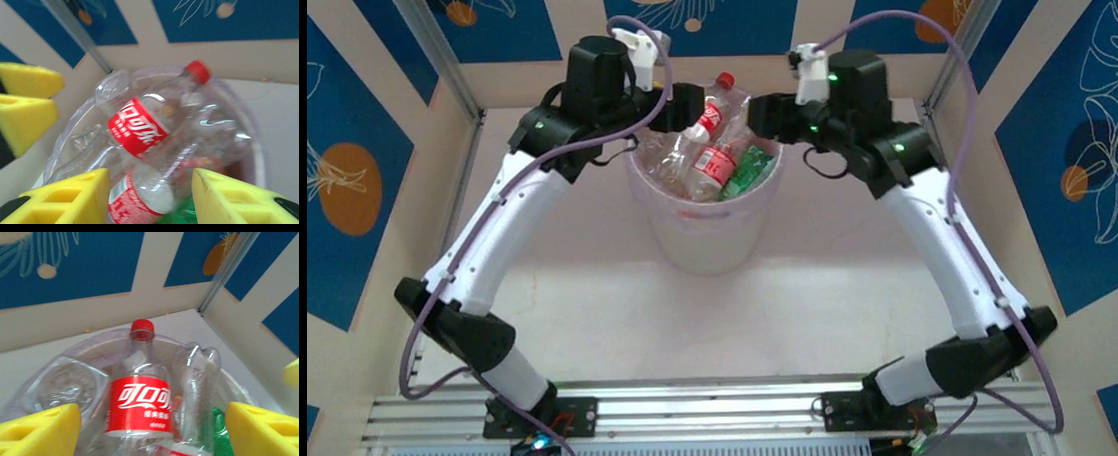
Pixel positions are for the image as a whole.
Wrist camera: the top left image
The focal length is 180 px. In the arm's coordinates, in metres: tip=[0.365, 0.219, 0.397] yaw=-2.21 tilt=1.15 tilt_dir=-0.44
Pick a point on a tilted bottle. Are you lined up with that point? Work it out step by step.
Tilted bottle: at (137, 128)
Spot straight below the gripper: (192, 208)
Error right in the picture: about -0.041 m
Error up in the picture: about 0.073 m
Picture right, in the arm's axes = (cos(yaw), sin(yaw)) = (cos(-2.21), sin(-2.21)) = (-0.597, -0.803)
Picture up, in the arm's axes = (-sin(yaw), cos(yaw)) = (0.803, -0.597)
Move = error right * picture right + error up * picture up = -0.041 * (-0.597, -0.803) + 0.073 * (0.803, -0.597) = (0.083, -0.011) m
New position = tip + move = (0.365, 0.219) + (0.083, -0.011) = (0.448, 0.208) m
Length of the move = sqrt(0.083^2 + (-0.011)^2) = 0.084 m
Lined up (within 0.02 m)? 0.084 >= 0.02, so no
